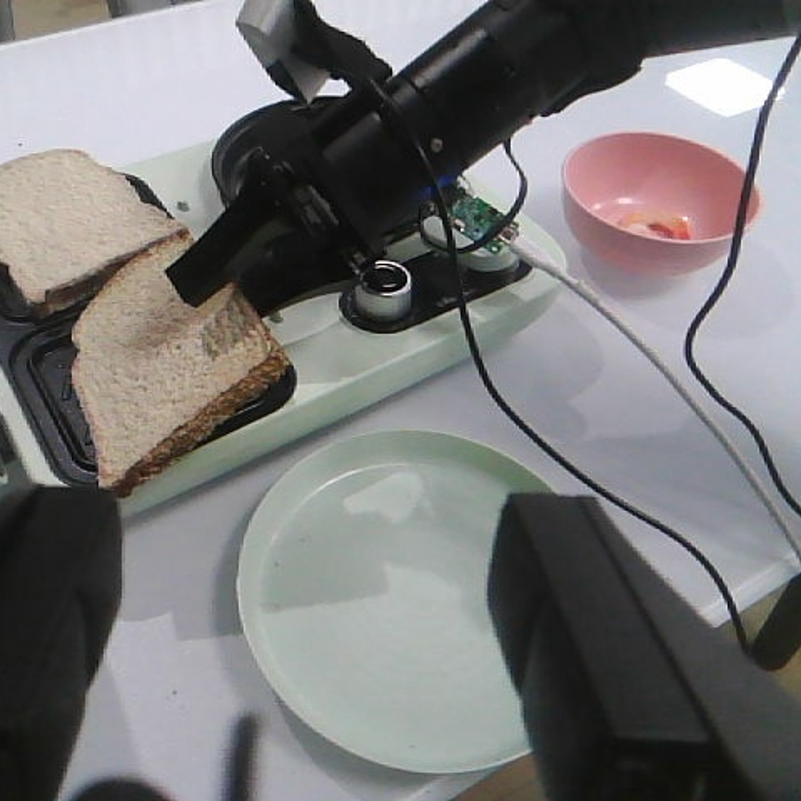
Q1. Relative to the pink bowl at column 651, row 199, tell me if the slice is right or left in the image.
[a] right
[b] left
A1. [b] left

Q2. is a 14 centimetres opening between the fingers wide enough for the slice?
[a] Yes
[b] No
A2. [a] Yes

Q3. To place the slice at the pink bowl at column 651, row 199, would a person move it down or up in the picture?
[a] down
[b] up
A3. [b] up

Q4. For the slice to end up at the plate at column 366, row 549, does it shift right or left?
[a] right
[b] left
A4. [a] right

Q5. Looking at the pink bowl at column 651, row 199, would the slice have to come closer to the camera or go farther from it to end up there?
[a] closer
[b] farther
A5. [b] farther

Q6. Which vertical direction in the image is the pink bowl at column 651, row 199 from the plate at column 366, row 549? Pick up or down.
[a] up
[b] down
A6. [a] up

